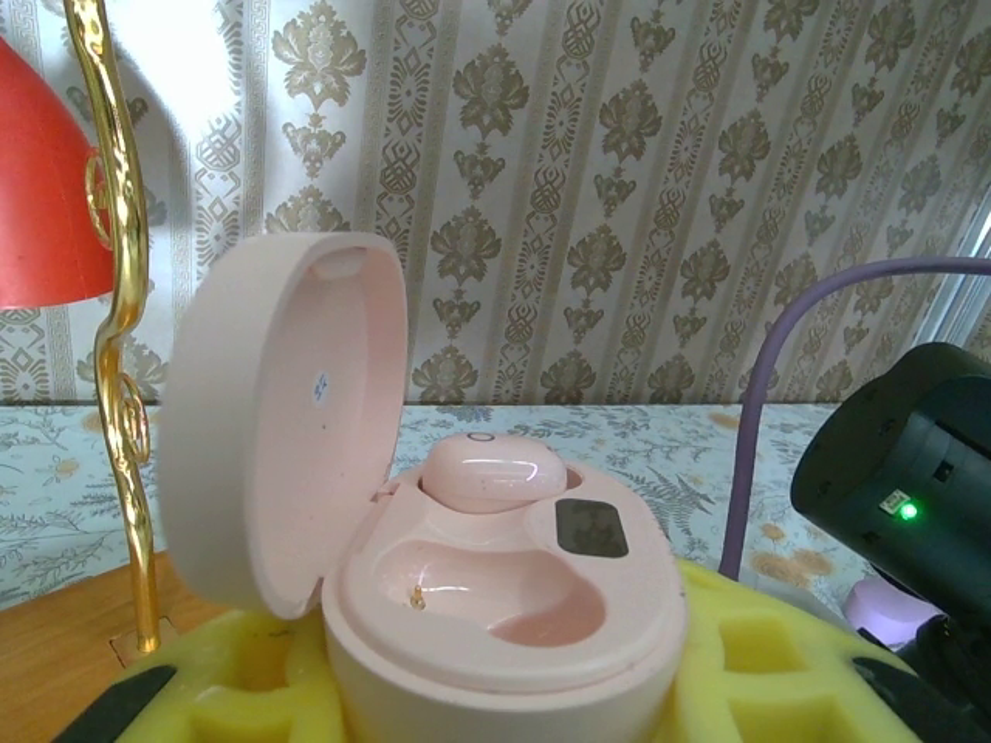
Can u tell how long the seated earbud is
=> Around 2.1 centimetres, longest side.
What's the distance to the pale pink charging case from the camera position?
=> I'd say 7.1 centimetres.
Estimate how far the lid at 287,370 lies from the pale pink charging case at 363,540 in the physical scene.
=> Roughly 2.2 centimetres.
